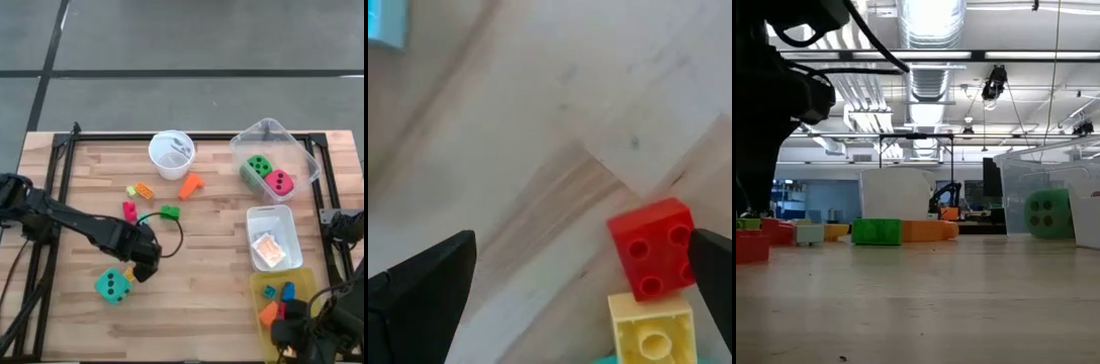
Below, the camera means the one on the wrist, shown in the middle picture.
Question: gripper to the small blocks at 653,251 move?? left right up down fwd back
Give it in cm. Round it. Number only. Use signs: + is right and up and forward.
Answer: [3, -1, 1]

